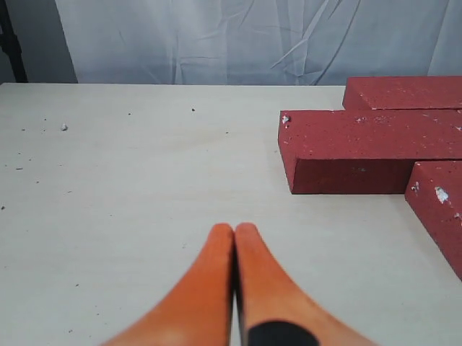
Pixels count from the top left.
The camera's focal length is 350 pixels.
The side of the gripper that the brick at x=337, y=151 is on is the right.
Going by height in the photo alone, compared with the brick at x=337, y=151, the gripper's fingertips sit lower.
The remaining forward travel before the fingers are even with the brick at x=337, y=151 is 27 cm.
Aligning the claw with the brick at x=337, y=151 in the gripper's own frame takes 12 cm right and 6 cm down.
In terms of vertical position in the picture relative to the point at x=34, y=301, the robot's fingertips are further up.
